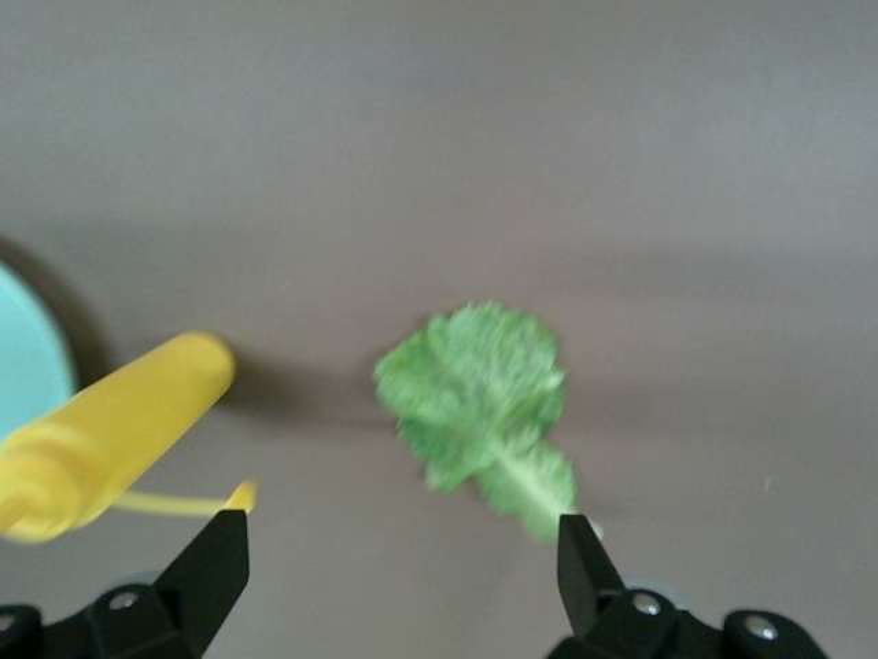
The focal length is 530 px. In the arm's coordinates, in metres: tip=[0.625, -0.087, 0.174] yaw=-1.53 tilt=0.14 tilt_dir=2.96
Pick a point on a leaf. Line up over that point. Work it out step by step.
Leaf: at (471, 385)
Where the gripper would land: (430, 360)
Gap right in the image ≈ 0.024 m
Gap up in the image ≈ -0.015 m
Image right, in the arm's axes = (cos(yaw), sin(yaw)) = (cos(-1.53), sin(-1.53)) = (0.041, -0.999)
Image up, in the arm's axes = (-sin(yaw), cos(yaw)) = (0.999, 0.041)
Move = gap right · image right + gap up · image up = 0.024 · (0.041, -0.999) + (-0.015) · (0.999, 0.041) = (-0.014, -0.025) m
New position = tip + move = (0.625, -0.087) + (-0.014, -0.025) = (0.611, -0.112) m
Distance to move = √((-0.014)² + (-0.025)²) = 0.029 m
Already lined up (within 0.02 m)? 0.029 ≥ 0.02, so no
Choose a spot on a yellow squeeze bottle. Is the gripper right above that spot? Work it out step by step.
Yellow squeeze bottle: at (69, 463)
Where the gripper would land: (430, 360)
Gap right in the image ≈ -0.137 m
Gap up in the image ≈ -0.002 m
Image right, in the arm's axes = (cos(yaw), sin(yaw)) = (cos(-1.53), sin(-1.53)) = (0.041, -0.999)
Image up, in the arm's axes = (-sin(yaw), cos(yaw)) = (0.999, 0.041)
Move = gap right · image right + gap up · image up = -0.137 · (0.041, -0.999) + (-0.002) · (0.999, 0.041) = (-0.008, 0.137) m
New position = tip + move = (0.625, -0.087) + (-0.008, 0.137) = (0.617, 0.050) m
Distance to move = √((-0.008)² + 0.137²) = 0.137 m
Lined up (within 0.02 m)? 0.137 ≥ 0.02, so no
